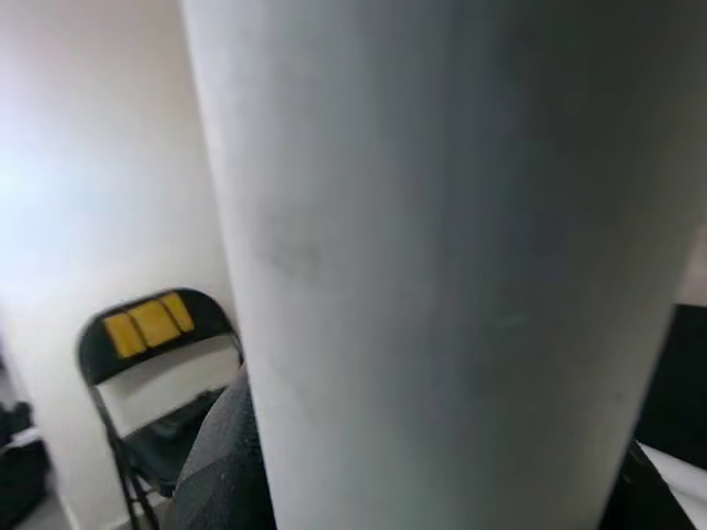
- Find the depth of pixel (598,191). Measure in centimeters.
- Somewhere near 4.3 centimeters.
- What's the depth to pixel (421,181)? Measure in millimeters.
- It's 42 millimeters away.
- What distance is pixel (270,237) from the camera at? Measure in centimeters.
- Maybe 5.0 centimeters.
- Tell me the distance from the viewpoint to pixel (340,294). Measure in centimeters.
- About 4.9 centimeters.
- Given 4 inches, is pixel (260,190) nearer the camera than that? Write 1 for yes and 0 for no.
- 1
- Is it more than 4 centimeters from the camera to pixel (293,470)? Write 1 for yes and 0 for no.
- 1
